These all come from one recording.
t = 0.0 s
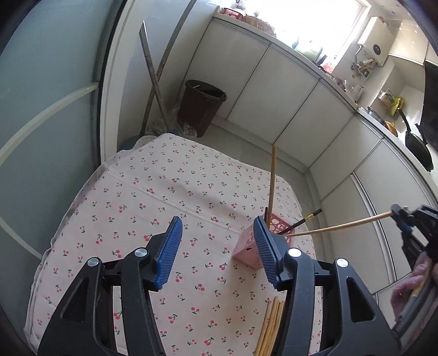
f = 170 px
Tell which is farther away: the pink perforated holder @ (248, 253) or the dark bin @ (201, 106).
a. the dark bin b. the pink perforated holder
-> a
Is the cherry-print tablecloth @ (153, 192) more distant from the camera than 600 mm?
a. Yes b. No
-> b
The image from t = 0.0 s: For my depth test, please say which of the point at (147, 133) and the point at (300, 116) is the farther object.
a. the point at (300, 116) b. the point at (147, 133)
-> a
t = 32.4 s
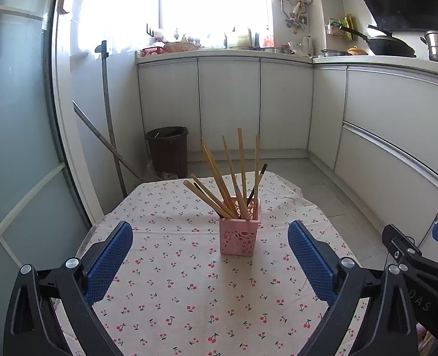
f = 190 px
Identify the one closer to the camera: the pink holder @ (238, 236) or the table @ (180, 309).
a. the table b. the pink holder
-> a
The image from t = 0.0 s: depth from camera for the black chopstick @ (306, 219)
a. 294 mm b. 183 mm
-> a
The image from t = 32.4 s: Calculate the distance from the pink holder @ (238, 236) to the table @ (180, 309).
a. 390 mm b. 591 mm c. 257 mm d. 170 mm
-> d
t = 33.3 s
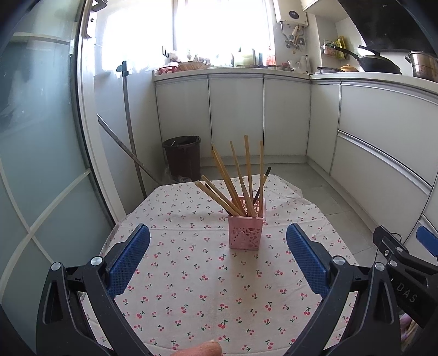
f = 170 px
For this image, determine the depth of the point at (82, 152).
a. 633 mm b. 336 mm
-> b
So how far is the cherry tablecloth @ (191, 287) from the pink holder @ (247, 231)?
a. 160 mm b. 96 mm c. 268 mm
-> a
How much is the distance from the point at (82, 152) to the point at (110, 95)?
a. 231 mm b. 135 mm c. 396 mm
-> c
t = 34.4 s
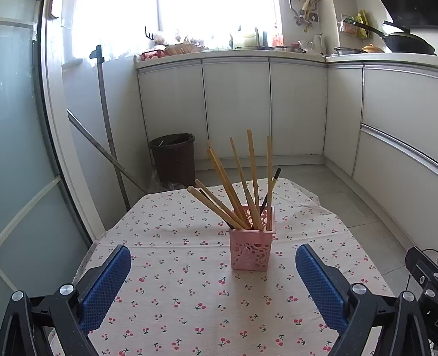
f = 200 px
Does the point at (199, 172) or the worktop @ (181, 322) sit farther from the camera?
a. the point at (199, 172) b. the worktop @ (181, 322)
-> a
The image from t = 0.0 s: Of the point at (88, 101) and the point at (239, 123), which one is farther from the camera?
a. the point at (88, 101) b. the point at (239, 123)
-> b
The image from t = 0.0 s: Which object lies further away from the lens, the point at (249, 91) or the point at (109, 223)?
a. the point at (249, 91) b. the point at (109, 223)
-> a
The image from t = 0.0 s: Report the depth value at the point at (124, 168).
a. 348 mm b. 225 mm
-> a
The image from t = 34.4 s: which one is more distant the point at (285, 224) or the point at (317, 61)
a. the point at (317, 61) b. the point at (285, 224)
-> a
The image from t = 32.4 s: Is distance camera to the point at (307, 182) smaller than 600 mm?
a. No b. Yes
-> a
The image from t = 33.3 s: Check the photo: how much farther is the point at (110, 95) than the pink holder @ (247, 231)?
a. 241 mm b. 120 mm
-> a
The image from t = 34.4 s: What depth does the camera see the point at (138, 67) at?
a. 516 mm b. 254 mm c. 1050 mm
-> c
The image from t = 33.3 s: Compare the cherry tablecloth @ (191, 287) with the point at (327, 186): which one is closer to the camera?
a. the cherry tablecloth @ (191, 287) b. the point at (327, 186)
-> a
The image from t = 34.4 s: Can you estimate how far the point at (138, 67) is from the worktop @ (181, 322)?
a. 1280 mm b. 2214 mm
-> a
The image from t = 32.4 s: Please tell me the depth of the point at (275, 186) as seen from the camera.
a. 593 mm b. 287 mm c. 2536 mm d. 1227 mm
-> a
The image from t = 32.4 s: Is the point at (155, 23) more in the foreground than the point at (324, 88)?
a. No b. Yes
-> a
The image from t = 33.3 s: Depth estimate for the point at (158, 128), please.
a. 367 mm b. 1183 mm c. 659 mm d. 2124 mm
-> b
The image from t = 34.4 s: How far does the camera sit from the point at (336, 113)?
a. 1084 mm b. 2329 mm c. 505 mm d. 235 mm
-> a
